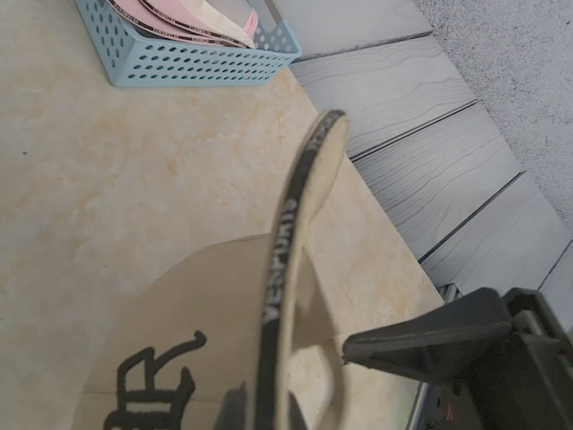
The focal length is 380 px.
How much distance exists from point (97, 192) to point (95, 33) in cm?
17.5

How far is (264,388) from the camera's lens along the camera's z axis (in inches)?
2.63

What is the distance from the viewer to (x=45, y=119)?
0.331 meters

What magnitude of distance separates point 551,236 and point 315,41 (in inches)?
19.73

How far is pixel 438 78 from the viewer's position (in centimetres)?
63.9

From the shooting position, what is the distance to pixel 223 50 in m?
0.437

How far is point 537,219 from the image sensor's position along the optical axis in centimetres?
66.8

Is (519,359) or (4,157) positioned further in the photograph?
(4,157)

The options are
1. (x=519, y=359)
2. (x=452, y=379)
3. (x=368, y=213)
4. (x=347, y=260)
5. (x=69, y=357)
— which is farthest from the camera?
(x=368, y=213)

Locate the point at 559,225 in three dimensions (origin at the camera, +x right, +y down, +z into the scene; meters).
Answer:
(0.433, 0.012, 0.659)

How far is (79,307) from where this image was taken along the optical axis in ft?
0.983

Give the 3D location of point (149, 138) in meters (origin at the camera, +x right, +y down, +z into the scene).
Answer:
(-0.156, -0.081, 0.407)

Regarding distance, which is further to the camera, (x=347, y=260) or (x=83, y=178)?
(x=347, y=260)

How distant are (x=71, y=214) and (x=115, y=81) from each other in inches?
6.07

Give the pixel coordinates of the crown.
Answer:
(161, 314)

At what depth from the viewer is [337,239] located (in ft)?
1.911

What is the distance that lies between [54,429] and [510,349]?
29.0 centimetres

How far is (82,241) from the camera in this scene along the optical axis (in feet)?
1.045
